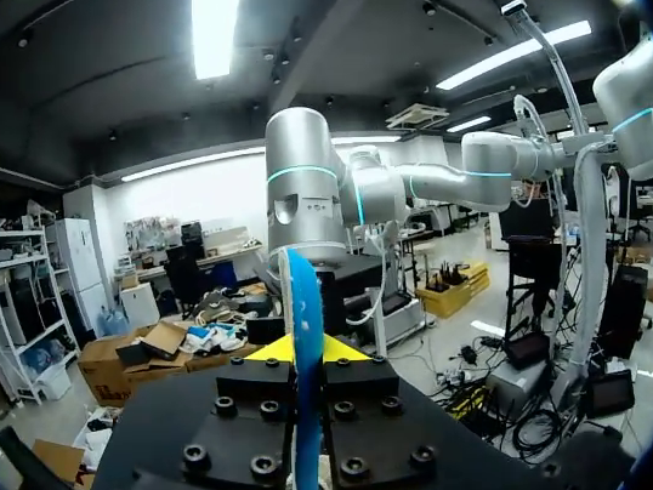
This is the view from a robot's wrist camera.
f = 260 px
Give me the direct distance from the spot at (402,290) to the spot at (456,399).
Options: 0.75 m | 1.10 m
1.10 m
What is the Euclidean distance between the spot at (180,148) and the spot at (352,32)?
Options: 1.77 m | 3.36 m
3.36 m
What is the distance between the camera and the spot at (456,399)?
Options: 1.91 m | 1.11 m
1.11 m
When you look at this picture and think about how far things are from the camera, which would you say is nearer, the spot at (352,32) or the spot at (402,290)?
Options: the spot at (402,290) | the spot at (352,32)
the spot at (402,290)
